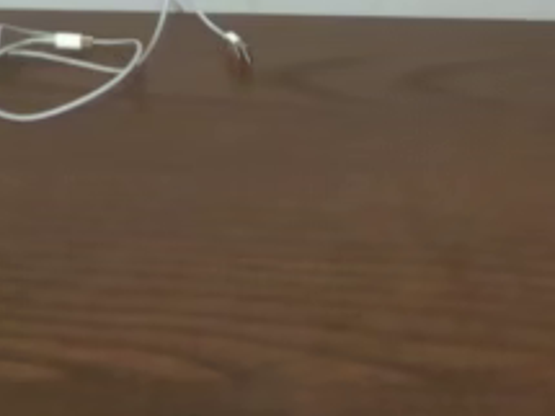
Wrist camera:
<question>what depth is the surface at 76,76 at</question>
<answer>It's roughly 538 mm from the lens.</answer>
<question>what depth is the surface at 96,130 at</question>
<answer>It's roughly 483 mm from the lens.</answer>
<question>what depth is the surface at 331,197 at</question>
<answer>It's roughly 421 mm from the lens.</answer>
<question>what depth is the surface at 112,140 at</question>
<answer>It's roughly 472 mm from the lens.</answer>
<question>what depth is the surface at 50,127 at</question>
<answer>It's roughly 487 mm from the lens.</answer>
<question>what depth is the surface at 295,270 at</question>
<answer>It's roughly 377 mm from the lens.</answer>
